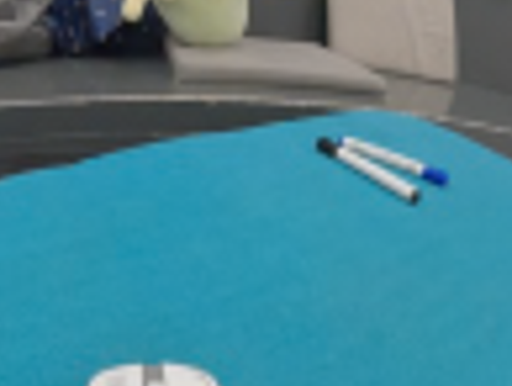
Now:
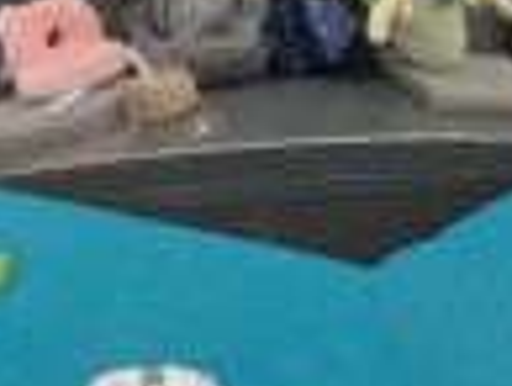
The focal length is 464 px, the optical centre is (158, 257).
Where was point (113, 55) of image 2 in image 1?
out of view
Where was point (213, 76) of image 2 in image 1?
out of view
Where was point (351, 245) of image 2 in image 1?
hidden
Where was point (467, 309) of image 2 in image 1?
[34, 210]
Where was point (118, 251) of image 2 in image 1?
out of view
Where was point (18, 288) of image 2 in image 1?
out of view
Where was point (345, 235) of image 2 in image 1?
hidden
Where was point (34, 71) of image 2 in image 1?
out of view
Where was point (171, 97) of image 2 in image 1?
out of view
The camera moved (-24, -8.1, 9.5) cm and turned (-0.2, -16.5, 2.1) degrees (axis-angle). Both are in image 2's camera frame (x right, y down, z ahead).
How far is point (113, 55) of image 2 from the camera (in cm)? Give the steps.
Match in image 1: out of view, so can't triangulate
Depth ≈ 103.4 cm
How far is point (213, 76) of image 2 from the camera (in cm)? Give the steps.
Match in image 1: out of view, so can't triangulate
Depth ≈ 97.8 cm
